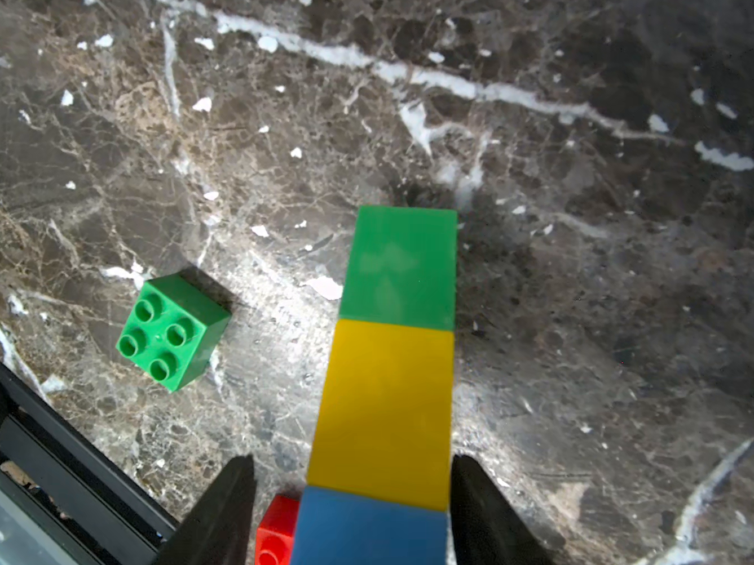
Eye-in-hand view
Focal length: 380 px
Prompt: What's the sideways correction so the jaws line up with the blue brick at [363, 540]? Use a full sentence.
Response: Centering the tool tip on the blue brick at [363, 540] calls for a sideways translation of 0.2 cm right.

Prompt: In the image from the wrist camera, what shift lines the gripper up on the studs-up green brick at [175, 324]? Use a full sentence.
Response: The horizontal and vertical correction to target the studs-up green brick at [175, 324] is 6.8 cm left and 0.0 cm up.

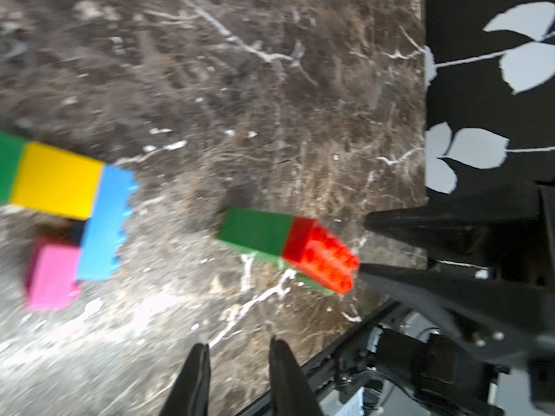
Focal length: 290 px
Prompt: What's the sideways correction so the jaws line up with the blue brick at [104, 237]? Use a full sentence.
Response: Centering the tool tip on the blue brick at [104, 237] calls for a sideways translation of 7.8 cm left.

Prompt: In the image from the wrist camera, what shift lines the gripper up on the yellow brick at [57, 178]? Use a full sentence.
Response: The horizontal and vertical correction to target the yellow brick at [57, 178] is 9.7 cm left and 1.9 cm up.

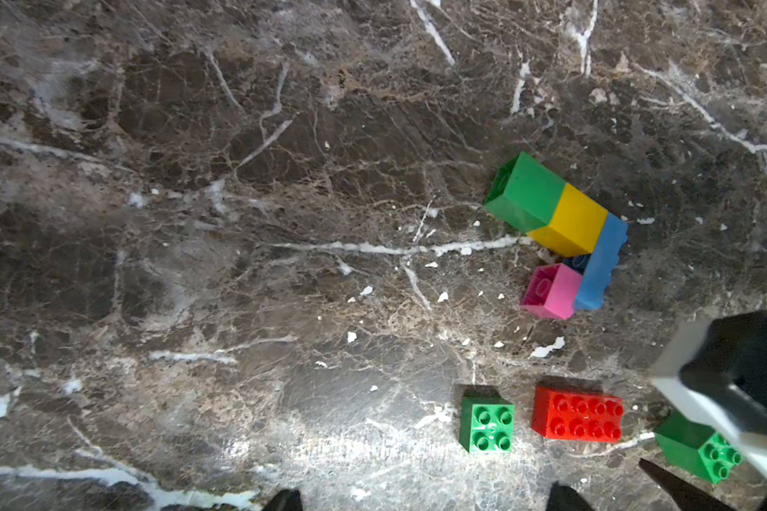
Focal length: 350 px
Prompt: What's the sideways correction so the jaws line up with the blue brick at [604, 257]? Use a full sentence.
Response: Centering the tool tip on the blue brick at [604, 257] calls for a sideways translation of 13.0 cm right.

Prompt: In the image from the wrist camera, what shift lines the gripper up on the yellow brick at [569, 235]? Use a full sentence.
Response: The horizontal and vertical correction to target the yellow brick at [569, 235] is 10.3 cm right and 1.9 cm up.

